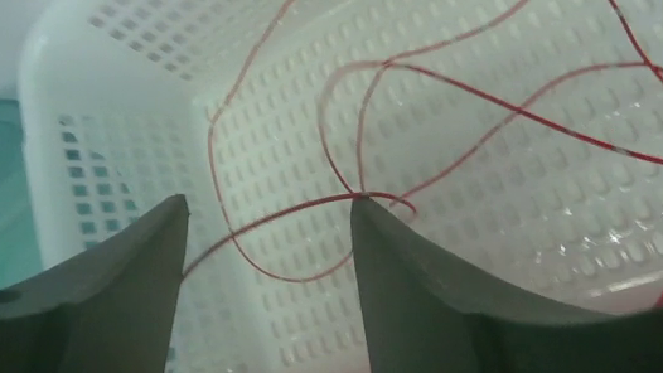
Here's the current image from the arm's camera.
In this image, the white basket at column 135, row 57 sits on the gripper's left.
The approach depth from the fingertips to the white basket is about 15 centimeters.
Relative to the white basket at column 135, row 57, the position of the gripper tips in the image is lower.
